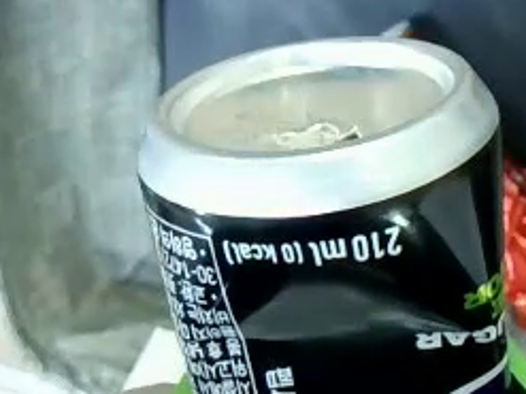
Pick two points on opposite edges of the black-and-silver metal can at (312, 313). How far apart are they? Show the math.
Actual size ~ 4.7 cm
Endpoints: (173, 320), (503, 305)
Size in the image = sqrt((503 - 173)**2 + (320 - 305)**2) = 330 px
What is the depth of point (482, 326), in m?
0.10
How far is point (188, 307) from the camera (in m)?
0.10
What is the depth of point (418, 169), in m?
0.10
